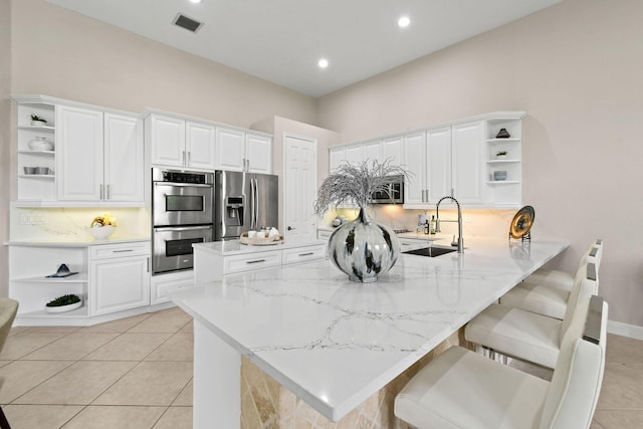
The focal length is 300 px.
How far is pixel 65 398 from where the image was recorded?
1.92 m

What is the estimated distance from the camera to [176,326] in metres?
3.13

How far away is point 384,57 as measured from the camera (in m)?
4.49

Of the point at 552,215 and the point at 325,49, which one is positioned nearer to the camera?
the point at 552,215

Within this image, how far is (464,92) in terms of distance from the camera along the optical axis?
4039 mm

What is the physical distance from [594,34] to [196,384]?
4590 mm

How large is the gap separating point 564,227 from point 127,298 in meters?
4.92

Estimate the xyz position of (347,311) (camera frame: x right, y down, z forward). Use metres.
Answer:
(0.08, 0.32, 0.97)

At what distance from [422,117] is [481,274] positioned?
11.7ft

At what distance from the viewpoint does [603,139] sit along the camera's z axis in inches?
118

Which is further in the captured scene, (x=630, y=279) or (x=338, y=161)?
(x=338, y=161)

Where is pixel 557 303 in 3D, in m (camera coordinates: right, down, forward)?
(1.46, 0.55, 1.83)

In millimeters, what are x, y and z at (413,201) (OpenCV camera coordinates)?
(1311, -186, 4227)

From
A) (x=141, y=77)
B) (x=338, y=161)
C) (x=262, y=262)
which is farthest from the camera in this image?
(x=338, y=161)

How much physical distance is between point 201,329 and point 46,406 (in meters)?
1.52

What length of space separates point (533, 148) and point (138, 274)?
15.8 ft

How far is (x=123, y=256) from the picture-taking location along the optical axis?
335cm

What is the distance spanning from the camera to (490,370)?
3.44 feet

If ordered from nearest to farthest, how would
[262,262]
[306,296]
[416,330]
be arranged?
[416,330] → [306,296] → [262,262]

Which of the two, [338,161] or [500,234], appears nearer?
[500,234]

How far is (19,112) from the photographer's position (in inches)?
124

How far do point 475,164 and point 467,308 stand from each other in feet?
10.2

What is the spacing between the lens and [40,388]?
6.63 feet
